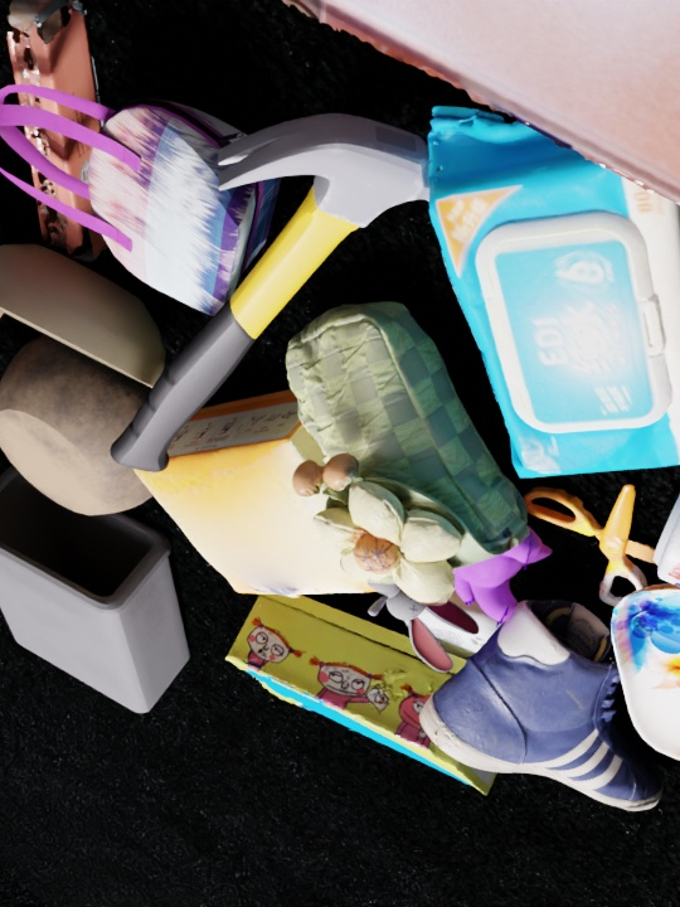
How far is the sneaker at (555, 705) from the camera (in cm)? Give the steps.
Edge pixels: (421, 710), (659, 798)
Actual size across the view ≈ 18.1 cm
Apparent size = √((659 − 421)² + (798 − 710)²) = 254 px
Focal length ≈ 1160 px
Distance = focal length × actual size ÷ apparent size = 1160 × 18.1 ÷ 254 = 82.7 cm
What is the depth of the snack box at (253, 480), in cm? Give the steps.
Edge pixels: (213, 405), (289, 596)
Actual size across the view ≈ 15.0 cm
Apparent size = √((289 − 213)² + (596 − 405)²) = 206 px
Distance = focal length × actual size ÷ apparent size = 1160 × 15.0 ÷ 206 = 84.5 cm
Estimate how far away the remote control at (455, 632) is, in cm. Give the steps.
Edge pixels: (421, 607), (475, 653)
Actual size across the view ≈ 5.3 cm
Apparent size = √((475 − 421)² + (653 − 607)²) = 71 px
Distance = focal length × actual size ÷ apparent size = 1160 × 5.3 ÷ 71 = 86.6 cm
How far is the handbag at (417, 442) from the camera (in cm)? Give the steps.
Edge pixels: (323, 314), (499, 621)
Actual size across the view ≈ 21.3 cm
Apparent size = √((499 − 323)² + (621 − 314)²) = 354 px
Distance = focal length × actual size ÷ apparent size = 1160 × 21.3 ÷ 354 = 69.8 cm
